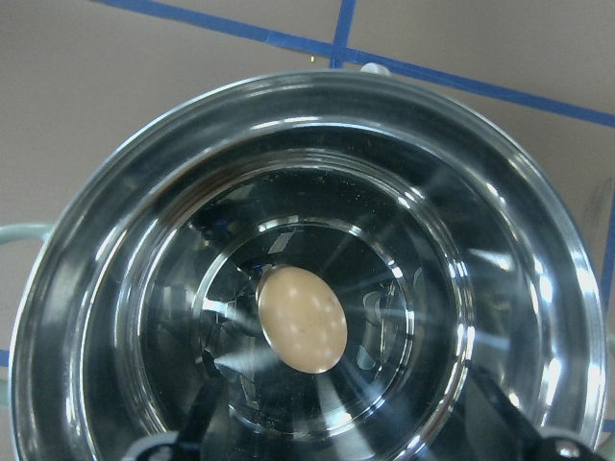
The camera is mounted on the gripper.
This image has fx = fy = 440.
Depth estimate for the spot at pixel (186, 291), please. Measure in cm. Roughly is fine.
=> Roughly 24 cm.
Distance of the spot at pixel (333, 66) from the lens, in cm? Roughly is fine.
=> Roughly 31 cm.
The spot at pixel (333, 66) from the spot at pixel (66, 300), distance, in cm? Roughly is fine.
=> Roughly 23 cm.
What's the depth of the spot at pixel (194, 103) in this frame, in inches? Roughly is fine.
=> Roughly 7 in.
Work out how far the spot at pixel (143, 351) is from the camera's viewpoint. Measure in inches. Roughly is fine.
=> Roughly 9 in.
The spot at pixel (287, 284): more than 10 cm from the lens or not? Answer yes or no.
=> Yes.
